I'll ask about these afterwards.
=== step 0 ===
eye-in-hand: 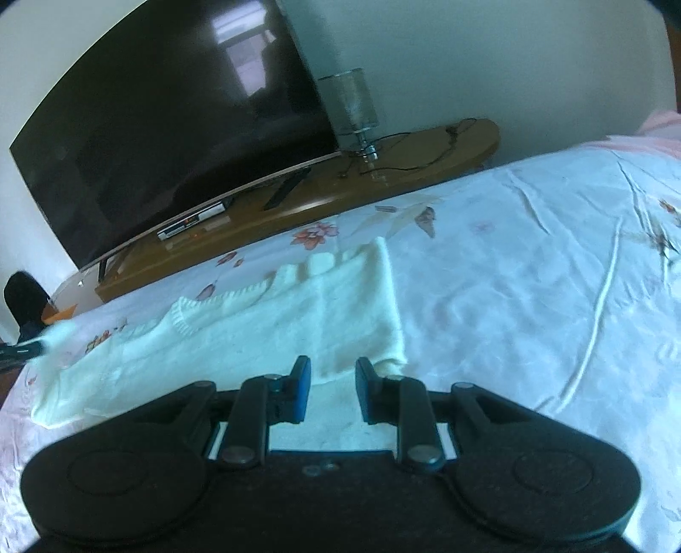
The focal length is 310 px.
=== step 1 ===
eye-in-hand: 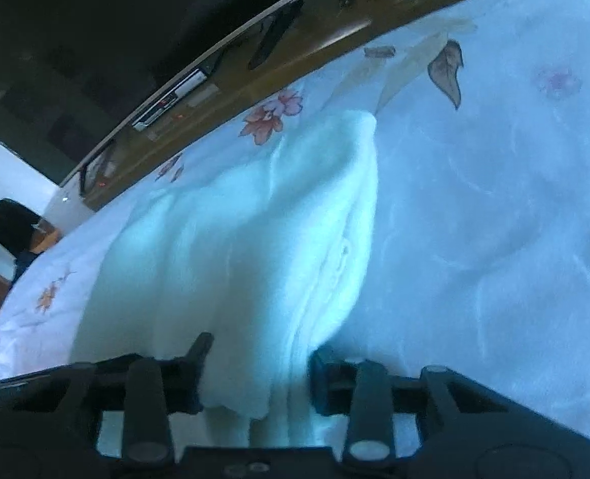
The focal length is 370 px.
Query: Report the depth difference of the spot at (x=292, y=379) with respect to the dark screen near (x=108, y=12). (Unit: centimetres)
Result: -54.9
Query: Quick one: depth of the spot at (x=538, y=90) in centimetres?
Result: 14.8
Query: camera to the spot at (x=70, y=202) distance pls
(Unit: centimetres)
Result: 124.6
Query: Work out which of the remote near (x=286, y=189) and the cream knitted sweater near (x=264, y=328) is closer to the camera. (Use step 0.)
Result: cream knitted sweater
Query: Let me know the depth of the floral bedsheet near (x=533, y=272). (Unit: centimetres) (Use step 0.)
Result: 24.5
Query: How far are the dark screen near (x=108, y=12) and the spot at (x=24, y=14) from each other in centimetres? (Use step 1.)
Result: 25.7
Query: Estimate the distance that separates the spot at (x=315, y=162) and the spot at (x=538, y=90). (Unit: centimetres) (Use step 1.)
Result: 12.2
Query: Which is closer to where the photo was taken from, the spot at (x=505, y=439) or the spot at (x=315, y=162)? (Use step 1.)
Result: spot at (x=505, y=439)
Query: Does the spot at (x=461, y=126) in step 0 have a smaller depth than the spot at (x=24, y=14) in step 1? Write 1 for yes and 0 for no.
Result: 0
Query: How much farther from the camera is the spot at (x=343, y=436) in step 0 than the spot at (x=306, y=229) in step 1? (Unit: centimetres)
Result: 5.4
